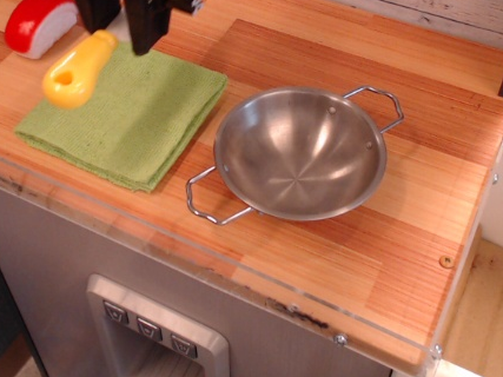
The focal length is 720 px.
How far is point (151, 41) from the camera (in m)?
0.400
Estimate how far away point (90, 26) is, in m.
0.415
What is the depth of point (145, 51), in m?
0.404
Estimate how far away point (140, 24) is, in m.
0.388
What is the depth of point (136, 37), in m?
0.398
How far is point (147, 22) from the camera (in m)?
0.386
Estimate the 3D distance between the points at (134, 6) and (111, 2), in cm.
4.4
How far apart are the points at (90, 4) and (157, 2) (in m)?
0.044
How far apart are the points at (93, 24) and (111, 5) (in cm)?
1.7
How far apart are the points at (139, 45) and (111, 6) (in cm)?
3.6
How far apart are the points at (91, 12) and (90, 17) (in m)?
0.004
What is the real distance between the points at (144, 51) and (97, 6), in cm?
3.8
